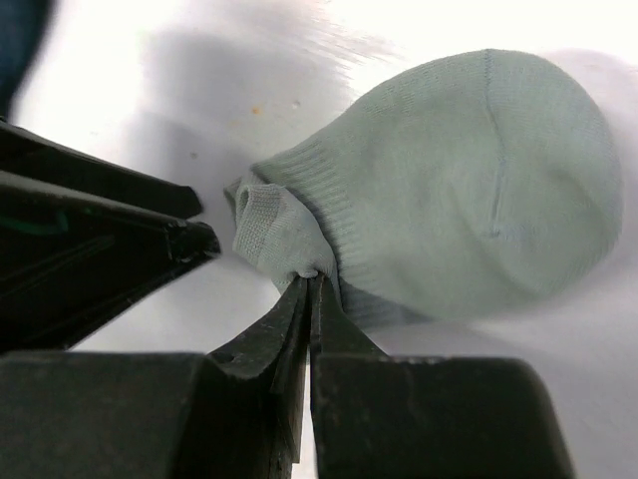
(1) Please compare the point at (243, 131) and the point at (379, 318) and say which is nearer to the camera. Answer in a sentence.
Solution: Of the two, the point at (243, 131) and the point at (379, 318), the one nearest the camera is the point at (379, 318).
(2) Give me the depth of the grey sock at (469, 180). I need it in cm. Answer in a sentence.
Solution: The camera depth at the grey sock at (469, 180) is 11.4 centimeters.
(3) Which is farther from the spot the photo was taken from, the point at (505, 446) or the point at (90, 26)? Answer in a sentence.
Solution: Out of the point at (505, 446) and the point at (90, 26), the one further from the camera is the point at (90, 26).
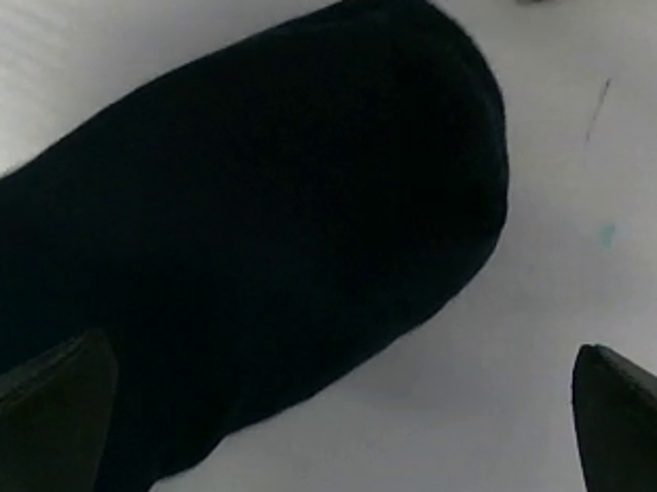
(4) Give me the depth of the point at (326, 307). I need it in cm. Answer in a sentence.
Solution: The camera depth at the point at (326, 307) is 19.1 centimeters.
